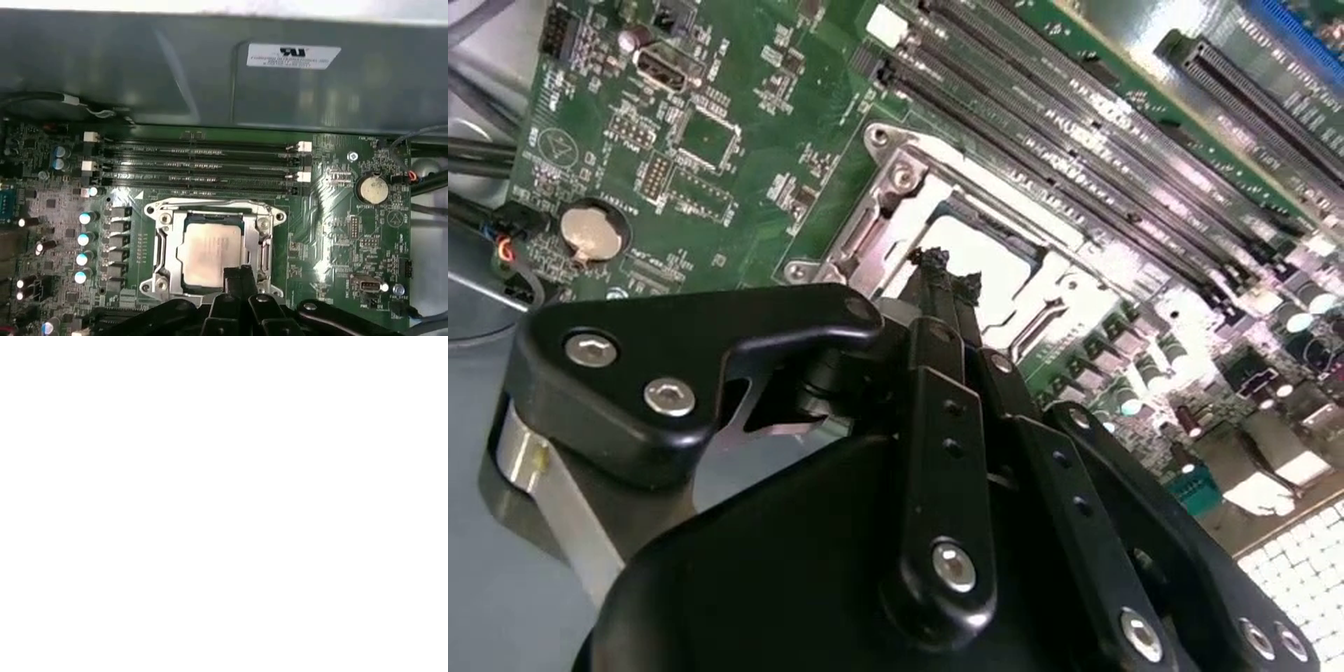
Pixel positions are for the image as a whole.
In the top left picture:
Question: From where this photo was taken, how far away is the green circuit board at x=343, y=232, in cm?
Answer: 20.1 cm

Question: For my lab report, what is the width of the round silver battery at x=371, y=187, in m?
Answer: 0.023 m

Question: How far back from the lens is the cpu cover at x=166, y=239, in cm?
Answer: 19.7 cm

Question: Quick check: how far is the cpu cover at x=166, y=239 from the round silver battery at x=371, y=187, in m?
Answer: 0.150 m

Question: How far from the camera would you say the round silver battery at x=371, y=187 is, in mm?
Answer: 197 mm

